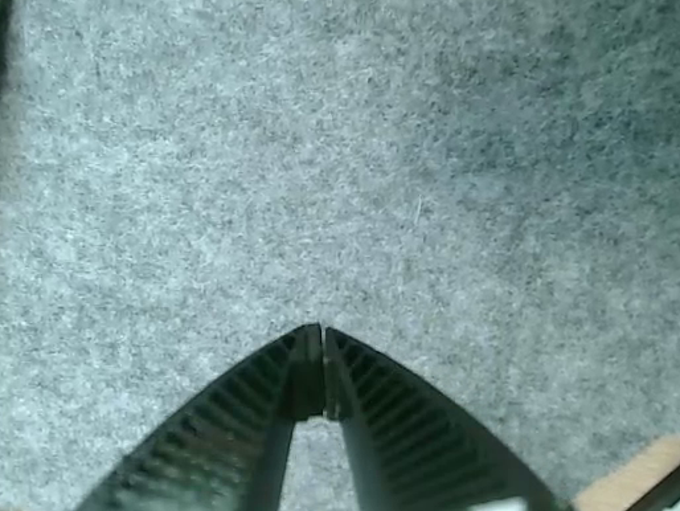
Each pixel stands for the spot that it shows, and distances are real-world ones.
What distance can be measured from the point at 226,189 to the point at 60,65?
0.212 feet

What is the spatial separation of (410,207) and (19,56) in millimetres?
133

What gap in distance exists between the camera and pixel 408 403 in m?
0.11

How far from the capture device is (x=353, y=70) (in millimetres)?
172

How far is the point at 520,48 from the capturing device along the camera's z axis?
161mm

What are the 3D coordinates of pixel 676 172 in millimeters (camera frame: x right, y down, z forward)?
(93, -23, 163)

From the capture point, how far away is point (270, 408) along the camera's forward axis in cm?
10.7

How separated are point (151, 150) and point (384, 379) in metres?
0.12

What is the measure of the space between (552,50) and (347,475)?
155 mm

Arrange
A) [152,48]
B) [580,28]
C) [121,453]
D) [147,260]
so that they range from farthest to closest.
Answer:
[121,453]
[147,260]
[152,48]
[580,28]

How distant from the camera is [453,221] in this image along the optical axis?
0.18 m

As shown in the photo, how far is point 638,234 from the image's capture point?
6.67 inches

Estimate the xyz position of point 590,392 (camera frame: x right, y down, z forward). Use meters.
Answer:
(0.078, 0.042, 0.185)

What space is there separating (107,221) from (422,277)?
0.11 m

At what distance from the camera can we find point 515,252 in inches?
7.01

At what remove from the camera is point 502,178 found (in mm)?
173

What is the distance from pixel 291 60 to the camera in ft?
0.57

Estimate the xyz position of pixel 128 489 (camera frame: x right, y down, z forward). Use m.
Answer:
(-0.030, 0.033, 0.088)

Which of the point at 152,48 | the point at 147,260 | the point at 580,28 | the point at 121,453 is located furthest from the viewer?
the point at 121,453

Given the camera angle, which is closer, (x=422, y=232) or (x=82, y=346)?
(x=422, y=232)

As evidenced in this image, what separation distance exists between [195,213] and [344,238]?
50 millimetres

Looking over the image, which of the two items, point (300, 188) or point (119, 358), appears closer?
point (300, 188)

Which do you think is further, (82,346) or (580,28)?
(82,346)
